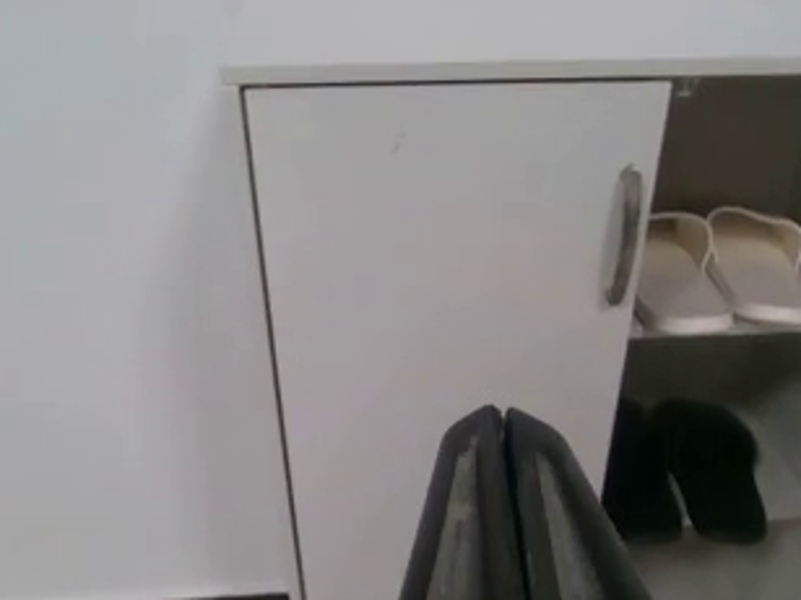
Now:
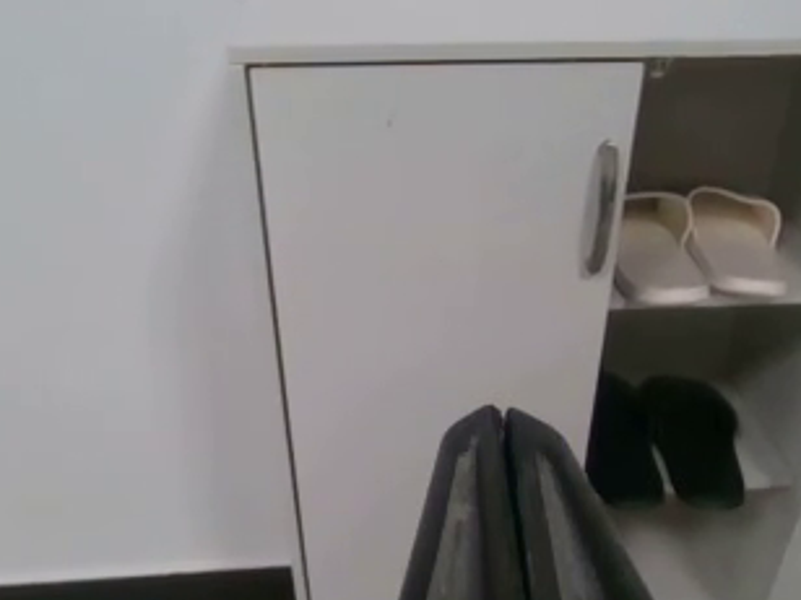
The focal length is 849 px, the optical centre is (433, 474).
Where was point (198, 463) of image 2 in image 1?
[194, 488]
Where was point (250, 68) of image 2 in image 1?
[246, 89]
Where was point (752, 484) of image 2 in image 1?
[774, 514]
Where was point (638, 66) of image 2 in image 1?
[665, 85]
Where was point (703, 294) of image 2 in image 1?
[726, 323]
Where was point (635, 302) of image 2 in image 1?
[655, 331]
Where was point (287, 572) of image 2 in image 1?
[284, 598]
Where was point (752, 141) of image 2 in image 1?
[774, 156]
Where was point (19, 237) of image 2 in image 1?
[5, 257]
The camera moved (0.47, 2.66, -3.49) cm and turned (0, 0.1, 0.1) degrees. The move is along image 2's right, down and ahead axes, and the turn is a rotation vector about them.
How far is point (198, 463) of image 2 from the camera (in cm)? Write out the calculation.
Match in image 1: (194, 488)
Lens distortion: small
Corrected for the turn = (194, 488) rotated by (0, -0.1, -0.1) degrees = (192, 488)
Shift in y = 488 − 463 = 25 px
Pixels from centre = 488 − 474 = 14 px
Depth = (focal length × move down − pixels from centre × move ahead) ÷ shift = (849 × 2.66 − 14 × (-3.49)) ÷ 25 = (2258.34 − (-48.86)) ÷ 25 = 2307.2 ÷ 25 = 92.3 cm
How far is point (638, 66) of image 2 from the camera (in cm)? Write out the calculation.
Match in image 1: (665, 85)
Lens distortion: small
Corrected for the turn = (665, 85) rotated by (0, -0.1, -0.1) degrees = (663, 85)
Shift in x = 663 − 638 = 25 px
Pixels from centre = 663 − 433 = 230 px
Depth = (focal length × move right − pixels from centre × move ahead) ÷ shift = (849 × 0.47 − 230 × (-3.49)) ÷ 25 = (399.03 − (-802.7)) ÷ 25 = 1201.73 ÷ 25 = 48.1 cm
